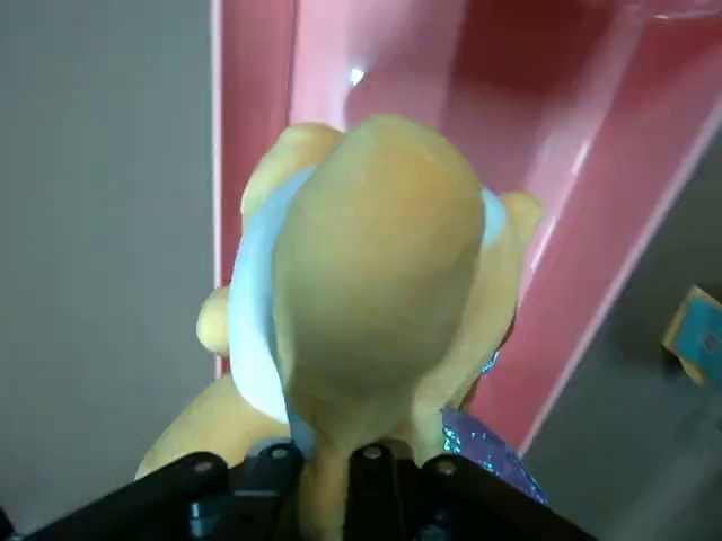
the depth at the doll located at 379,258?
9.9 centimetres
Checking: how far is the point at 566,78 from the box wall located at 254,114?
20.5 centimetres
How far away does the point at 55,453 sit from the point where this was shot?
59.4 centimetres
The point at 26,266: more than 90 centimetres from the lens or not?
Nope
The doll located at 379,258 is how far from the point at 505,378?
32.4 centimetres
which is nearer, the box wall located at 254,114 or the point at 108,45
The box wall located at 254,114
